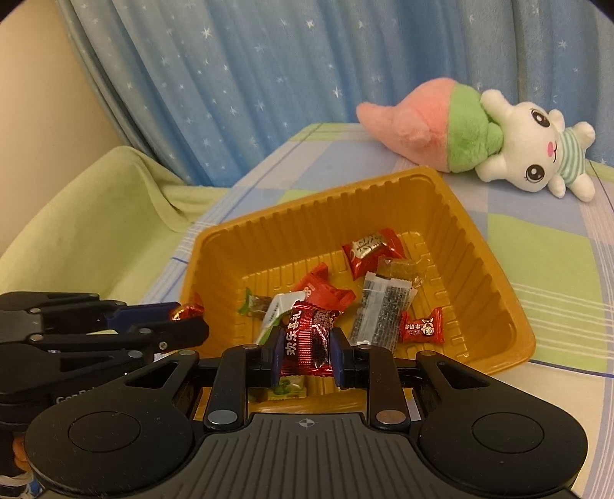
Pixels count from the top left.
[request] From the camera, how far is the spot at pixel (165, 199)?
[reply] 111.8cm.
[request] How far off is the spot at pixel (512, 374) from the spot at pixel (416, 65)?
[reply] 60.0cm.
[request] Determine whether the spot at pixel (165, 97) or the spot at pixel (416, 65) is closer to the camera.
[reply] The spot at pixel (416, 65).
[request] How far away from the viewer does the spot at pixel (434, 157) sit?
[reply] 32.7cm.
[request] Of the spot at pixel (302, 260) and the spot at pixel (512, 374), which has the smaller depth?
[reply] The spot at pixel (512, 374).
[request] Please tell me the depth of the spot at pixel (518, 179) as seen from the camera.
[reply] 28.4cm.
